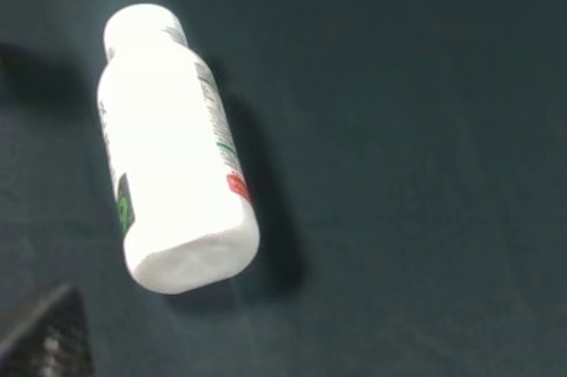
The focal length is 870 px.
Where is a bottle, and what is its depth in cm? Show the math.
Location: (187, 216)
Edge pixels: (110, 161), (228, 129)
Size in pixels = √((228 − 110)² + (161 − 129)²) = 122 px
Real size ≈ 5.4 cm
Distance = focal length × real size / size in pixels = 870 × 5.4 / 122 = 38.5 cm
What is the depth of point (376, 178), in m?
0.435
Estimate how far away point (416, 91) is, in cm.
47.4
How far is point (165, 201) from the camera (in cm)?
37.4
